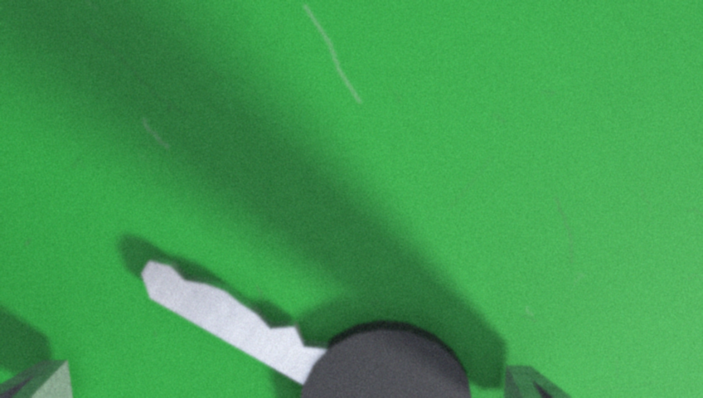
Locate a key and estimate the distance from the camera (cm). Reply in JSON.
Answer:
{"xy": [316, 364], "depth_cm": 10.0}

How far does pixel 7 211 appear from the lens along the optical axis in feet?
0.315

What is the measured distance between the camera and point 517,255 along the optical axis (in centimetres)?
9.8

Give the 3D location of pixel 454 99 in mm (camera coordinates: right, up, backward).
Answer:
(15, 14, -91)

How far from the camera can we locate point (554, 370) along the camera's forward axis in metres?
0.104

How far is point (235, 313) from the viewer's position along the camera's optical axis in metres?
0.098

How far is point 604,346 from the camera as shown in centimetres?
10.2

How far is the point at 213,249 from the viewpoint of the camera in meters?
0.098

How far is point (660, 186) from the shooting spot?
0.094m

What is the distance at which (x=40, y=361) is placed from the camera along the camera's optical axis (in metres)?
0.103
